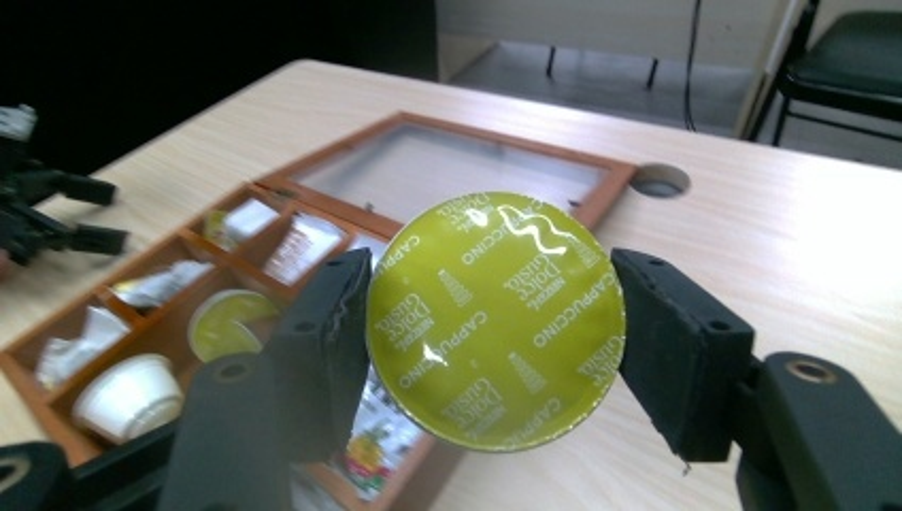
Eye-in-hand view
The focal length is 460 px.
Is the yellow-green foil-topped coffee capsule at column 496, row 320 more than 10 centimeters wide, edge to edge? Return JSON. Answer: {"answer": false}
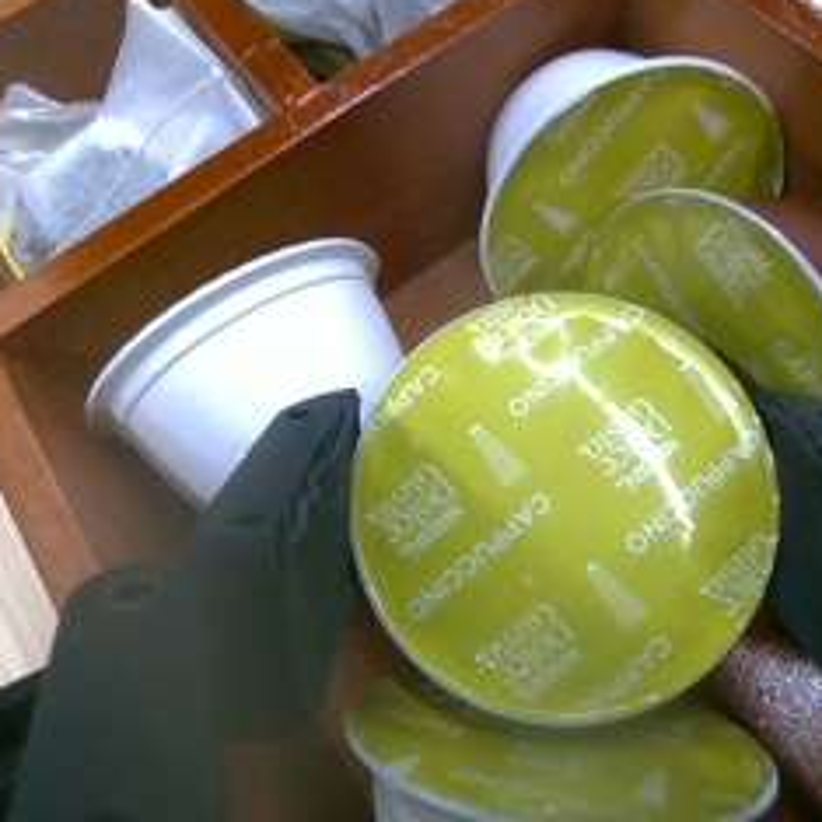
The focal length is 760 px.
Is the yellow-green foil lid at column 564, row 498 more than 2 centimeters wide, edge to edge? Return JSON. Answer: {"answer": true}
